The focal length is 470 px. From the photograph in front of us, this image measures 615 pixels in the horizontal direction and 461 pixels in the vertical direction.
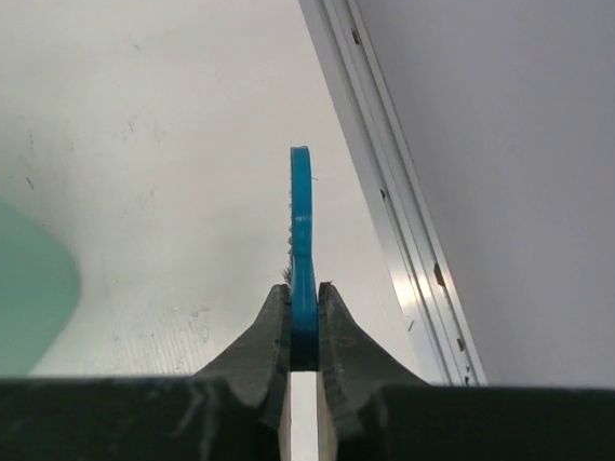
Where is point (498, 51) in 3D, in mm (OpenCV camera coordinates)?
(142, -134, 343)

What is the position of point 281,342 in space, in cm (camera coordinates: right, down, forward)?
(-0.5, 2.3, 9.3)

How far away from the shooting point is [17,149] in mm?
416

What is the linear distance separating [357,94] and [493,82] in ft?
0.56

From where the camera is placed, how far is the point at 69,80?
436 millimetres

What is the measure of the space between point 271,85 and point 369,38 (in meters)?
0.14

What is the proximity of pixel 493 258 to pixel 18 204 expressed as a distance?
16.85 inches

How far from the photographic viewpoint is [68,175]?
419 millimetres

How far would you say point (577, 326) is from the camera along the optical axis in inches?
13.51

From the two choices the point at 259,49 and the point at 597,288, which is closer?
the point at 597,288

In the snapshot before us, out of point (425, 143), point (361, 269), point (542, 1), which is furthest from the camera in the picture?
point (425, 143)

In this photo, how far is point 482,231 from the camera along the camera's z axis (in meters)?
0.42

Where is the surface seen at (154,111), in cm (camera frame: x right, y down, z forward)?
(-14.7, -11.4, 44.3)

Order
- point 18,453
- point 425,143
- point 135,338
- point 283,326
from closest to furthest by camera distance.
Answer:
point 18,453 → point 283,326 → point 135,338 → point 425,143

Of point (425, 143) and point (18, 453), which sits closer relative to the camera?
point (18, 453)

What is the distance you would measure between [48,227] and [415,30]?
384 mm

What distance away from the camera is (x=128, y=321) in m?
0.40

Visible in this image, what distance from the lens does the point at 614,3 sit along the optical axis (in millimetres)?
251

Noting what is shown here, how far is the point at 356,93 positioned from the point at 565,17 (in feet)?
0.80

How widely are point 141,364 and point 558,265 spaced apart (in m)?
0.35

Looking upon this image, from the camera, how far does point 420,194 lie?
0.51 metres

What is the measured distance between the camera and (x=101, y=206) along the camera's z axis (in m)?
0.42

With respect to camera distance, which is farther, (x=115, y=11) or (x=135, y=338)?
(x=115, y=11)
